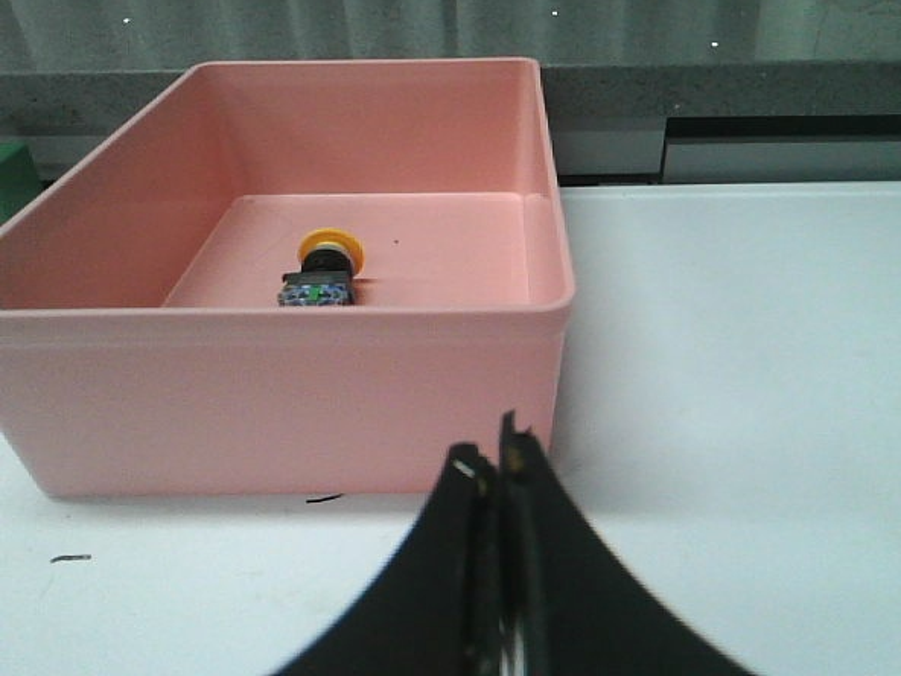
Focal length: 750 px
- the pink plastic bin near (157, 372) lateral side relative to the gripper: Left.
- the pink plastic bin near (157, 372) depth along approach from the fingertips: 152 mm.
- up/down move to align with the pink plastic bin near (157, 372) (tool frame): 55 mm down.
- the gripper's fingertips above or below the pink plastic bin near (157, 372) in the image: Below.
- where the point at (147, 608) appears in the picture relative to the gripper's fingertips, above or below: Below.
